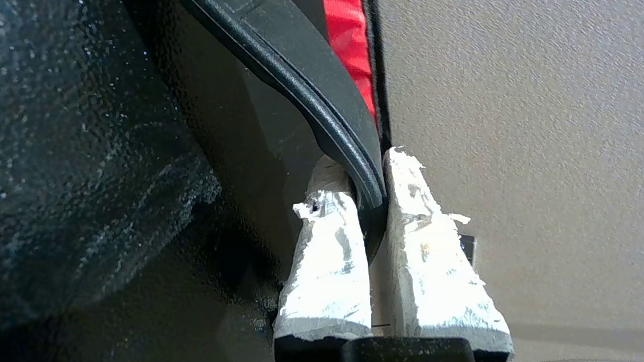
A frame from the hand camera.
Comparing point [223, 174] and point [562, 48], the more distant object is point [562, 48].
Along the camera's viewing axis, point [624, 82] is 0.218 m out.
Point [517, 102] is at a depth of 0.239 m.
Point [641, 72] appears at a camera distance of 0.215 m.
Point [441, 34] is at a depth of 0.234 m.
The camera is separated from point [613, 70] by 0.216 m.
